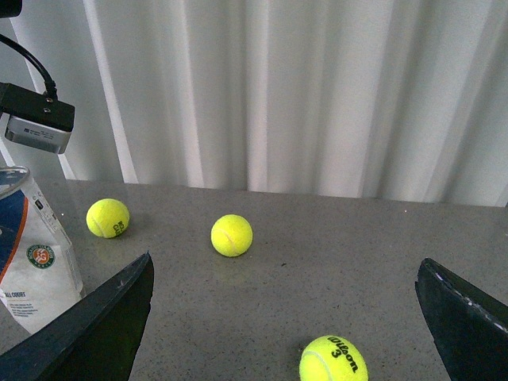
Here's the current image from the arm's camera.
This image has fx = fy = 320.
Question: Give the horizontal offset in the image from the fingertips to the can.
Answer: 226 mm left

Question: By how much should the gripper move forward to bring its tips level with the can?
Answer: ~154 mm

